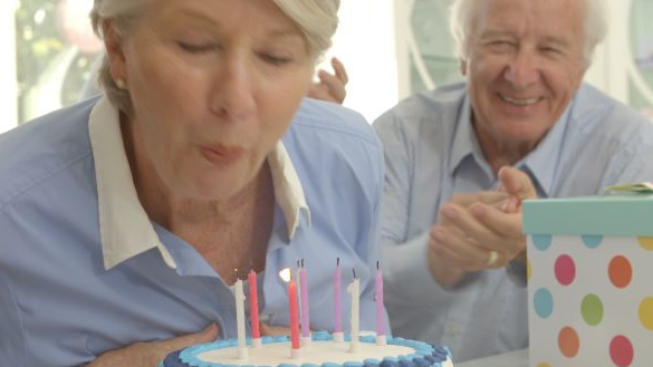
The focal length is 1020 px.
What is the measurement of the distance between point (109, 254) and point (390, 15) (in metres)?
3.15

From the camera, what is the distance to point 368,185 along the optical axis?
153 cm

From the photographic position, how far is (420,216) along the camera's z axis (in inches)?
86.1

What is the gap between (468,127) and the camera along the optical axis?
2240 mm

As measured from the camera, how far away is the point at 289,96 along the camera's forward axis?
4.00ft

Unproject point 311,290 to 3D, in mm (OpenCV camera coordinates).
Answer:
(-20, 147, 1393)

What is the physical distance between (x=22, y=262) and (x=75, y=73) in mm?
2467

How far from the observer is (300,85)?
1.24 meters

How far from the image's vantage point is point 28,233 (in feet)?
4.01

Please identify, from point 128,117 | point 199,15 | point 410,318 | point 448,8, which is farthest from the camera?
point 448,8

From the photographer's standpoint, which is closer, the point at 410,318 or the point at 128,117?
the point at 128,117

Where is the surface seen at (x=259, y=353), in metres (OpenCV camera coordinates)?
(-0.07, 0.16, 0.99)

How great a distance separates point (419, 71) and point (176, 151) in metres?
3.05

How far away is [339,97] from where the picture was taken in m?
2.00

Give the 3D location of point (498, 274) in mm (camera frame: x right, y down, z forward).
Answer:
(355, 189, 2114)

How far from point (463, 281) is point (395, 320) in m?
0.22

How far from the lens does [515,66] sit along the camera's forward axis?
215cm

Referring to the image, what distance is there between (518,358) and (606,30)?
3.03ft

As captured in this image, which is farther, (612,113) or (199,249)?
(612,113)

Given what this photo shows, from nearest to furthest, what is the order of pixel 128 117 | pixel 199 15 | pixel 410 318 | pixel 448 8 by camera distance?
pixel 199 15
pixel 128 117
pixel 410 318
pixel 448 8

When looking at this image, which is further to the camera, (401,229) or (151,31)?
(401,229)

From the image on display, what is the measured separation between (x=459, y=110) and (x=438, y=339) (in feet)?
1.78

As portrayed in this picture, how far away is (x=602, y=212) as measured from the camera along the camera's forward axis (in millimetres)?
1319
